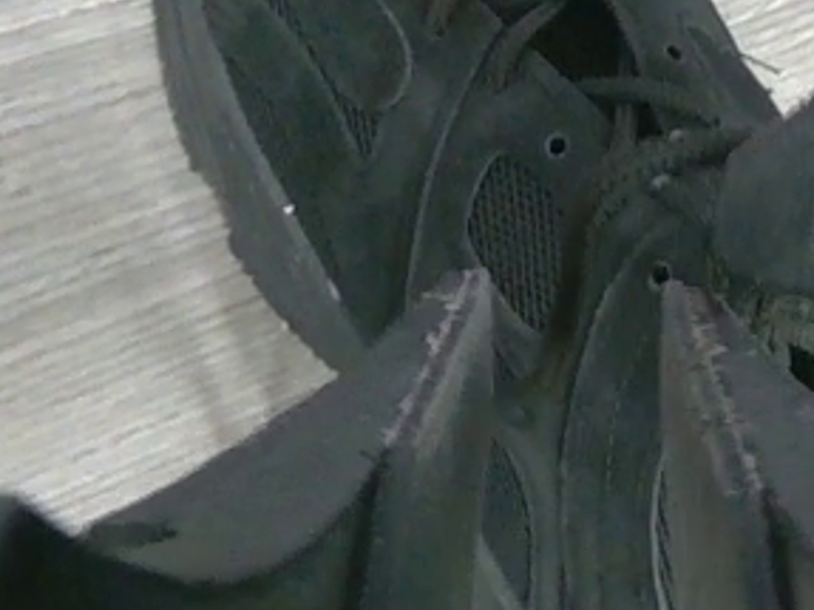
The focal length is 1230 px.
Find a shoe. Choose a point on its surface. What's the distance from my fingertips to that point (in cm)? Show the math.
Where the fingertips would meet: at (566, 308), depth ~ 14.9 cm
Shoe: at (463, 89), depth ~ 21.6 cm
Forward = object depth - fingertip depth = 21.6 - 14.9 = 6.7 cm
Right of the fingertips ~ -1.9 cm
Down from the fingertips ~ -3.0 cm
Straight-line distance = sqrt(forward**2 + right**2 + down**2) = sqrt(6.7**2 + (-1.9)**2 + (-3.0)**2) = 7.6 cm
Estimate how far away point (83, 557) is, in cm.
4.0
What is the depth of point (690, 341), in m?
0.119
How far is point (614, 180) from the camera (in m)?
0.208
